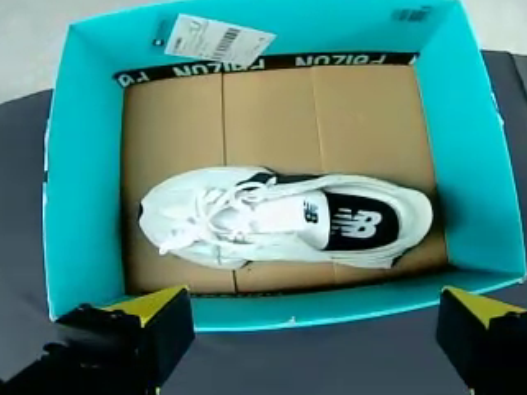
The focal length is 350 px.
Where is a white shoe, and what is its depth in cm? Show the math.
Pixel: (224, 218)
Edge pixels: (286, 177), (286, 261)
Apparent size = 261 − 177 = 84 px
Real size ≈ 7.6 cm
Distance from the camera = focal length × real size / apparent size = 350 × 7.6 / 84 = 31.7 cm
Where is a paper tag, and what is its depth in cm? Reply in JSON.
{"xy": [199, 38], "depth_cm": 33.5}
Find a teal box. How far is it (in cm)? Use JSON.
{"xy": [107, 51], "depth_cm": 32.0}
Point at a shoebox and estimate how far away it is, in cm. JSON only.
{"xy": [363, 82], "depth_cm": 43.3}
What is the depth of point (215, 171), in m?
0.35
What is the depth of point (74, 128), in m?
0.28
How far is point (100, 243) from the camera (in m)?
0.31
